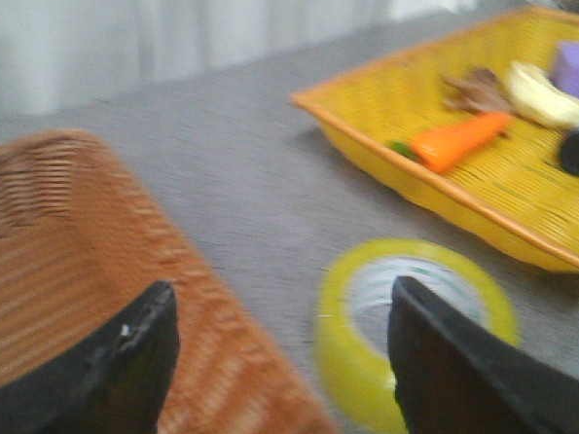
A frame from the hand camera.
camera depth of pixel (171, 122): 50.7 centimetres
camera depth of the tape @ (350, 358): 25.6 centimetres
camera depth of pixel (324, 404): 28.9 centimetres
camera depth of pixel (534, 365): 7.7 centimetres
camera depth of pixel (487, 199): 41.8 centimetres
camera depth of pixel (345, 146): 41.6 centimetres
